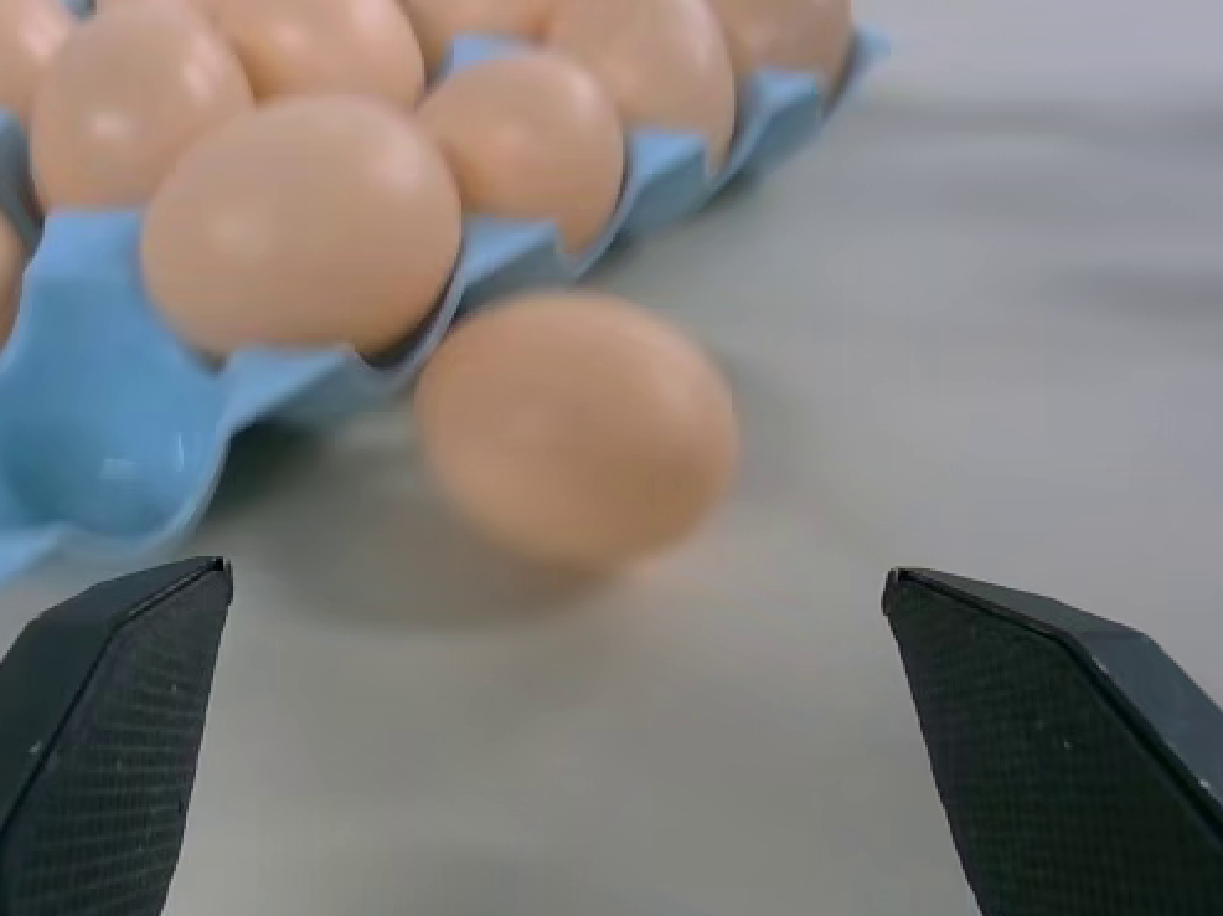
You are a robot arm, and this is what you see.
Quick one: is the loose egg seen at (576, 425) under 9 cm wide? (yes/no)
Yes.
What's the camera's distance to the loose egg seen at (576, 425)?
0.139 m.
